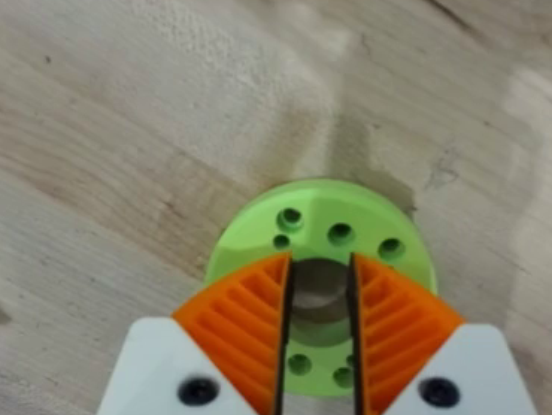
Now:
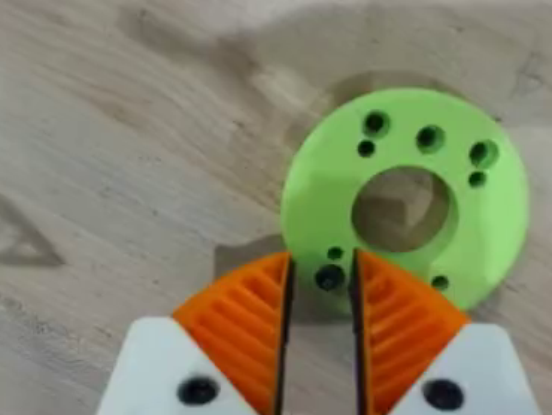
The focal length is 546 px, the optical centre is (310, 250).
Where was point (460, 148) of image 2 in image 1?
[370, 242]
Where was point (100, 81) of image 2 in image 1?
[35, 161]
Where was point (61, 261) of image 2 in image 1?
[8, 319]
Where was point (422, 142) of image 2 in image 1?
[335, 235]
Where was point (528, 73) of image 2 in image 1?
[443, 168]
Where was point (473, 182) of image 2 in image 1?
hidden
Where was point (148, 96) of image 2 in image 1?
[81, 176]
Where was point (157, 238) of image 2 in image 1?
[96, 301]
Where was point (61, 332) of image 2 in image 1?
[13, 379]
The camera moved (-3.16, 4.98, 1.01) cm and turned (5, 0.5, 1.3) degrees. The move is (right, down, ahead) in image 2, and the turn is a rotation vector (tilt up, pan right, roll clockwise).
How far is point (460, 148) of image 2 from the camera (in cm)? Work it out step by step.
In image 1: (370, 242)
Lens distortion: small
Corrected for the turn = (370, 242) rotated by (-5, -0.5, -1.3) degrees = (366, 288)
Disparity in y = 288 - 148 = 140 px
Pixels from centre = 288 - 250 = 38 px
Depth = (focal length * move down - pixels from centre * move ahead) / disparity = (546 * 4.98 - 38 * 1.01) / 140 = (2719.08 - 38.38) / 140 = 2680.7 / 140 = 19.1 cm
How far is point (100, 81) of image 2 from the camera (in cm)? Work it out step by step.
In image 1: (35, 161)
Lens distortion: small
Corrected for the turn = (35, 161) rotated by (-5, -0.5, -1.3) degrees = (30, 215)
Disparity in y = 215 - 81 = 134 px
Pixels from centre = 215 - 250 = -35 px
Depth = (focal length * move down - pixels from centre * move ahead) / disparity = (546 * 4.98 - (-35) * 1.01) / 134 = (2719.08 - (-35.35)) / 134 = 2754.43 / 134 = 20.6 cm
